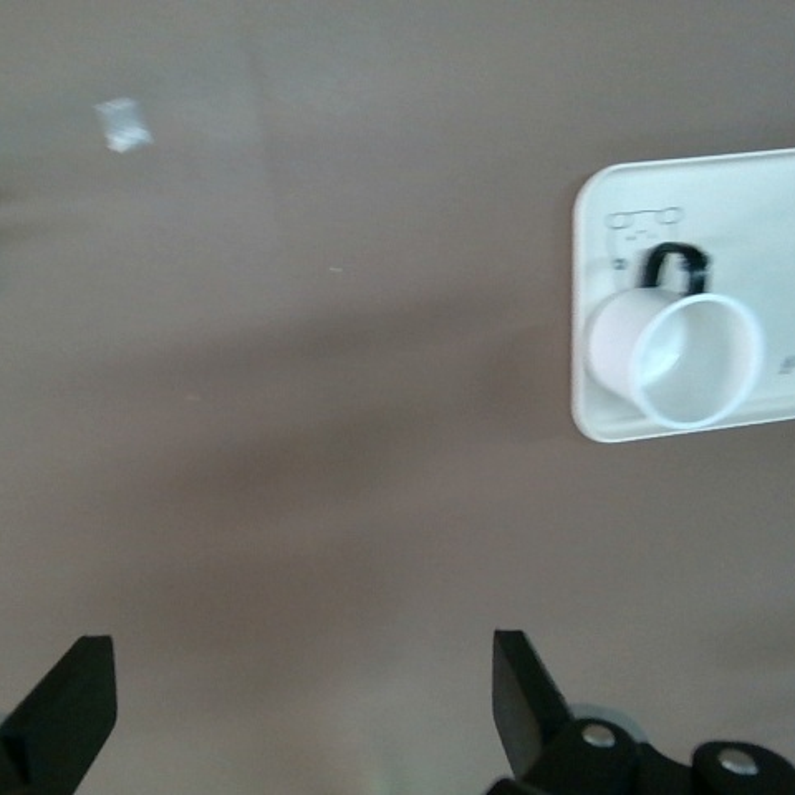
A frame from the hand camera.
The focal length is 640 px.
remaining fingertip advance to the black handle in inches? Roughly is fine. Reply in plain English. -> 13 in forward.
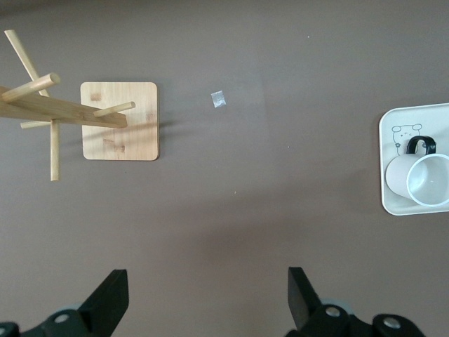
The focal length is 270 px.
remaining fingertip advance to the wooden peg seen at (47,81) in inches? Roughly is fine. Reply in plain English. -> 3 in forward.
